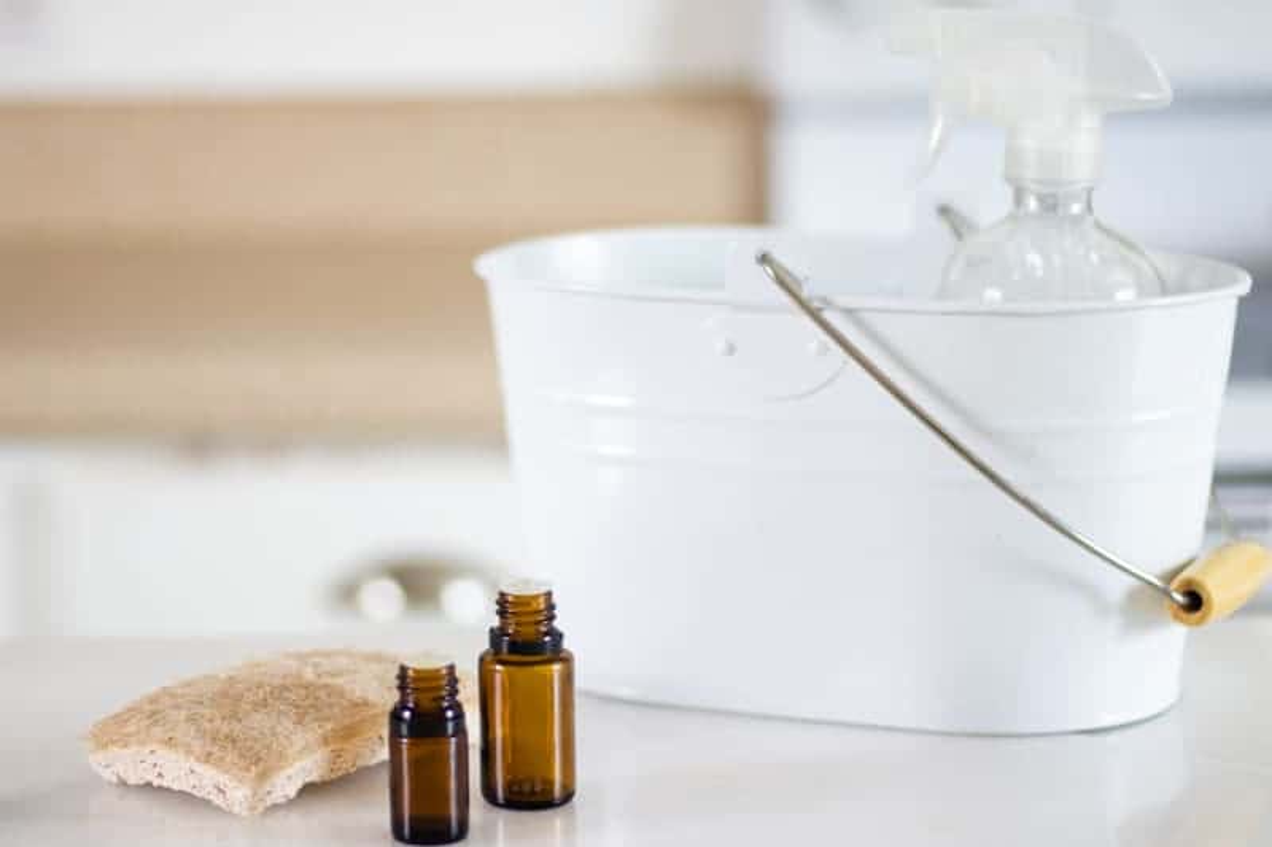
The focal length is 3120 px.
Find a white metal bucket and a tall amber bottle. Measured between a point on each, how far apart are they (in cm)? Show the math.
White metal bucket: at (846, 490), depth ≈ 108.3 cm
Tall amber bottle: at (527, 703), depth ≈ 101.4 cm
Gap in the image plane ≈ 12.8 cm
Depth gap = 108.3 − 101.4 = 6.9 cm
Total distance = √(gap in the image plane² + depth gap²) = √(12.8² + 6.9²) = 14.5 cm
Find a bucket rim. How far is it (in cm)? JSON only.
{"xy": [835, 302], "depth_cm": 105.2}
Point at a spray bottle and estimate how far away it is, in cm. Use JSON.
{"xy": [1042, 145], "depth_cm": 109.4}
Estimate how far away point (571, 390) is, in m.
1.124
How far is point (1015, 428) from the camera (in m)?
1.062
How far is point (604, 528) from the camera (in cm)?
113.2
